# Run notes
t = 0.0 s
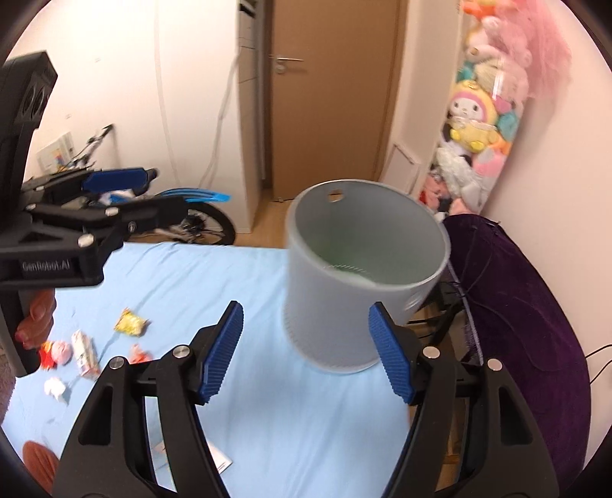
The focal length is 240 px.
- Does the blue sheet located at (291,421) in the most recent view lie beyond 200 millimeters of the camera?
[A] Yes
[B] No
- [A]
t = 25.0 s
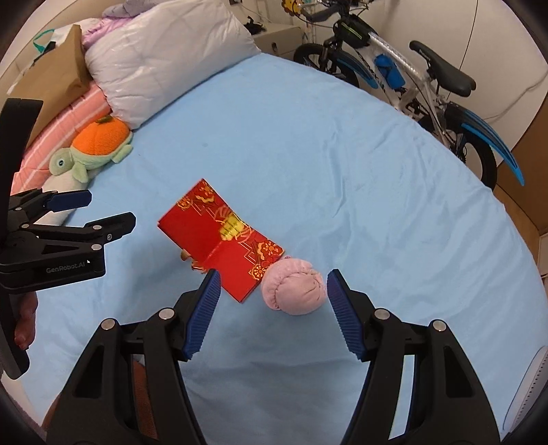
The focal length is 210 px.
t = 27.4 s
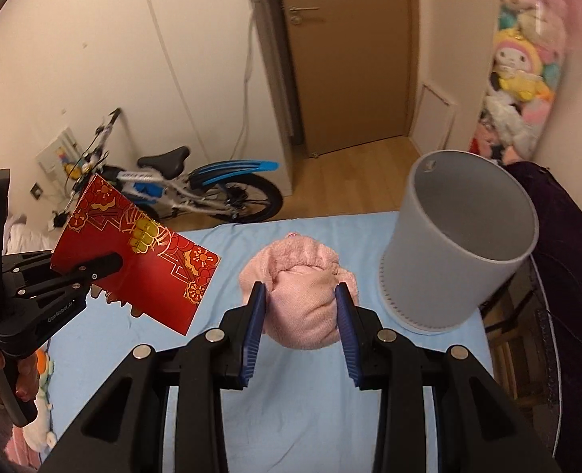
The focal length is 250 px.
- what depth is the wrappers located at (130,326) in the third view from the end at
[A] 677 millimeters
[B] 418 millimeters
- [B]
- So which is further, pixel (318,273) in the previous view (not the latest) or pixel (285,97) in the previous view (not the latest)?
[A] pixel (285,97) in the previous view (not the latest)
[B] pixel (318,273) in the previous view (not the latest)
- [A]
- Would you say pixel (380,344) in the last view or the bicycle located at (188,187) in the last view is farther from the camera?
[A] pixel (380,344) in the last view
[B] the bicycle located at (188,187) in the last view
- [B]
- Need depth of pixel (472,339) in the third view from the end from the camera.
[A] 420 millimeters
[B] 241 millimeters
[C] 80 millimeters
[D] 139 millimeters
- [A]
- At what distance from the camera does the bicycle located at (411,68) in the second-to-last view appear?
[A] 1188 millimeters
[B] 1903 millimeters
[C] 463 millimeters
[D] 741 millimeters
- [C]
